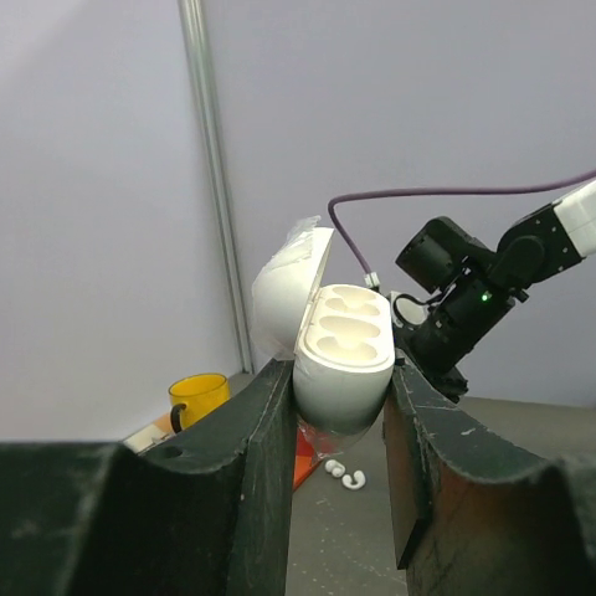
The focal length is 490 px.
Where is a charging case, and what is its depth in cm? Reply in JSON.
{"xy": [333, 329], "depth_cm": 12.7}
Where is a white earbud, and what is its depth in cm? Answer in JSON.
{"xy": [354, 483], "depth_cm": 60.0}
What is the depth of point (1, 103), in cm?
65.4
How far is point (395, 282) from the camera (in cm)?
88.6
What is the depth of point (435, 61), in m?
0.762
